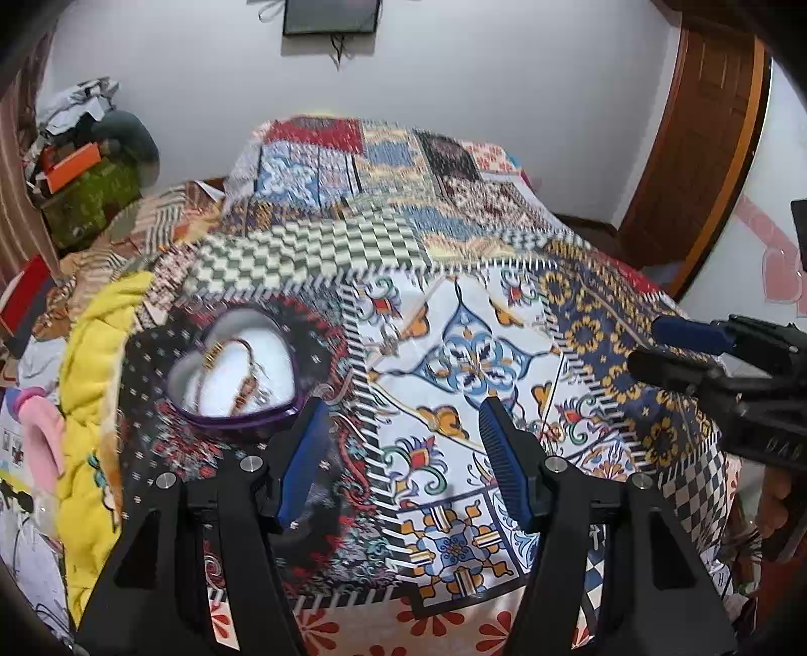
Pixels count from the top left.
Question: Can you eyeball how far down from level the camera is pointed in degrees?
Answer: 45

